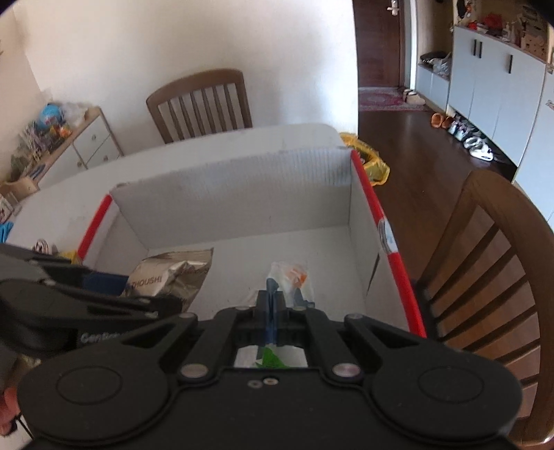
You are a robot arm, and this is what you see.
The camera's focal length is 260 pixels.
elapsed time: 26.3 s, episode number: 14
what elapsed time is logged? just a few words 26.3 s
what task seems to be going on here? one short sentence Packets seem to be getting put into or taken out of an open box on the table.
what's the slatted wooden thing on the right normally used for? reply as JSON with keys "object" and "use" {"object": "chair", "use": "sitting on"}
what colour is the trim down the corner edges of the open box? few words Red
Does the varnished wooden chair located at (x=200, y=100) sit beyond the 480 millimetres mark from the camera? Yes
